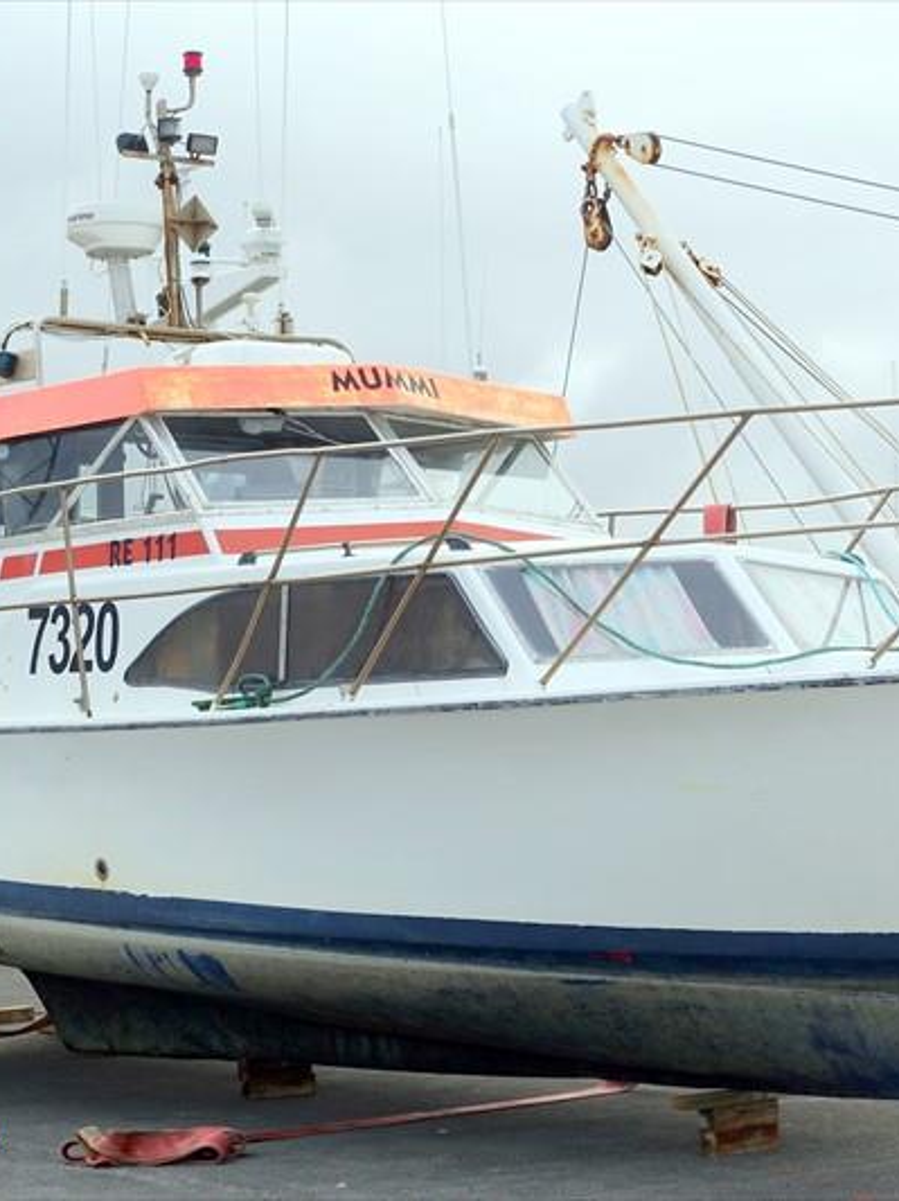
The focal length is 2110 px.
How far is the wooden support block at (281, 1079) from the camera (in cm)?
936.7
